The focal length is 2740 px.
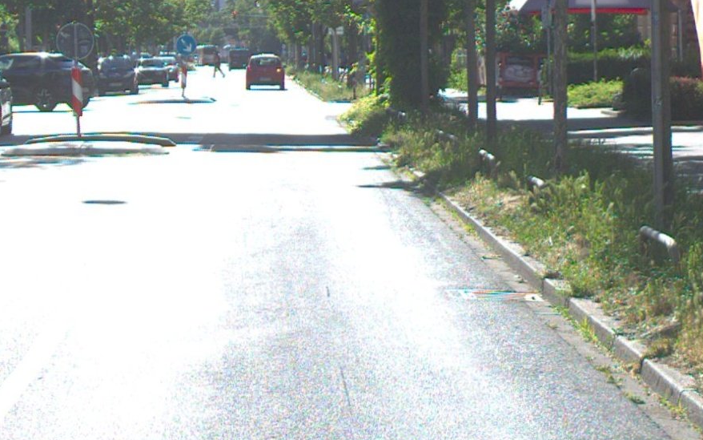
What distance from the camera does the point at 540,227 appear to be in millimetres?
22613

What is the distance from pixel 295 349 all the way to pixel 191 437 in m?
3.60

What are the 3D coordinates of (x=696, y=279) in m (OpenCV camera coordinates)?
(1.94, 0.33, 15.55)

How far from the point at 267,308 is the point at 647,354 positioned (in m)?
3.33

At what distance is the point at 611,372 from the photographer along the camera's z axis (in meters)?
14.2

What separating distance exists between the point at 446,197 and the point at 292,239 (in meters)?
6.90

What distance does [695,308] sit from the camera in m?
15.5

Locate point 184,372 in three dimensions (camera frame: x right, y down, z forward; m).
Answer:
(-0.83, 0.76, 13.71)

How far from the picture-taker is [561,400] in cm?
1300

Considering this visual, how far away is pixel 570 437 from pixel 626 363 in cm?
308

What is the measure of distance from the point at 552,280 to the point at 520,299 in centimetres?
126

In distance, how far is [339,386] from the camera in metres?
13.4

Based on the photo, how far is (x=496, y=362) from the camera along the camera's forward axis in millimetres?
14563

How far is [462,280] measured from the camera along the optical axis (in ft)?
64.2

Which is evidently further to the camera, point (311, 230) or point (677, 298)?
point (311, 230)

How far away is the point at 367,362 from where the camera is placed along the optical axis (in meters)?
14.4

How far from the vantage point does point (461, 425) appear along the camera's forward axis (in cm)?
1203

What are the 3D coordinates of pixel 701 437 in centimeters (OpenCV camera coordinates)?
(150, 93, 1186)

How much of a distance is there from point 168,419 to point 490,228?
1326cm
